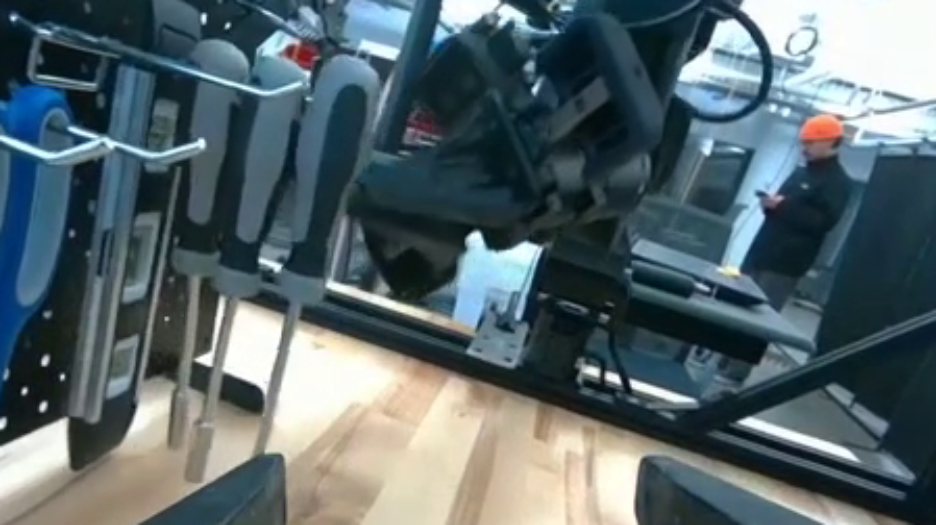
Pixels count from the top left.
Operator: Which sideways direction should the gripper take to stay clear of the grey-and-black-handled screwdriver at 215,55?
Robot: Right
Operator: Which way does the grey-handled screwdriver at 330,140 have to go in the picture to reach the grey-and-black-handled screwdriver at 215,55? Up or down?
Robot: Up
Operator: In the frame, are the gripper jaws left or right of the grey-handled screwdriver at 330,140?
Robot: Right
